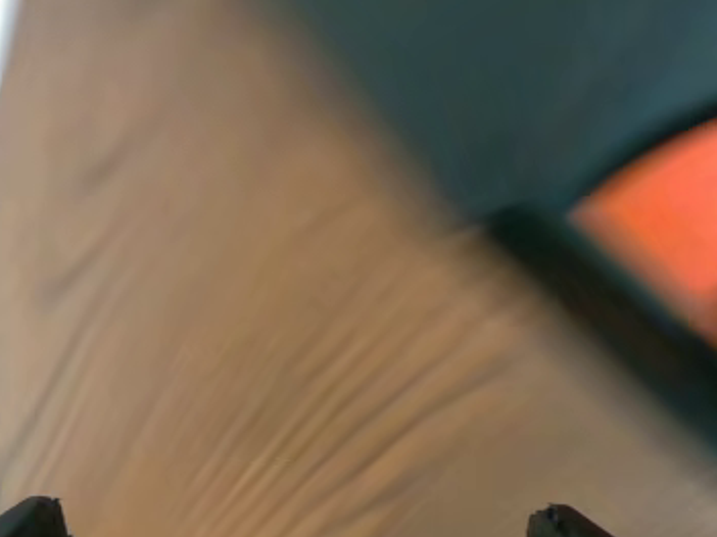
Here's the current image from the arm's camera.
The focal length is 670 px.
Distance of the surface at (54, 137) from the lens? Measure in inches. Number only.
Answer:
14.8
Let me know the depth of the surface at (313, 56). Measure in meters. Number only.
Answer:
0.287
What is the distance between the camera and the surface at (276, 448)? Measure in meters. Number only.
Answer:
0.348
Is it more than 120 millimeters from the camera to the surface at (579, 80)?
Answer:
yes
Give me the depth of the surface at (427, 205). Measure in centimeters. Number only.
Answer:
27.7
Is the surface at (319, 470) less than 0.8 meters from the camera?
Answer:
yes
